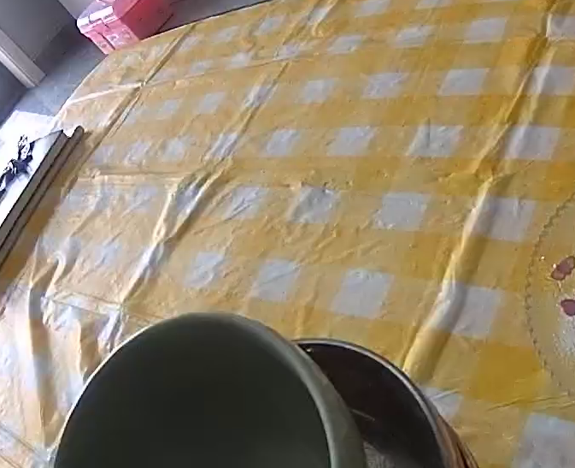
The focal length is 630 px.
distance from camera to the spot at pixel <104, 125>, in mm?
around 688 mm
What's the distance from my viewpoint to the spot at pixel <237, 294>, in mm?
around 391 mm
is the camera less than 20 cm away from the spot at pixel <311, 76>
no
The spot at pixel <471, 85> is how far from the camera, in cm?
around 40.1 cm
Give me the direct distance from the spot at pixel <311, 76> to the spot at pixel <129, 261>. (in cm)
around 20.3 cm
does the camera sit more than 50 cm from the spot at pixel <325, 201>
no
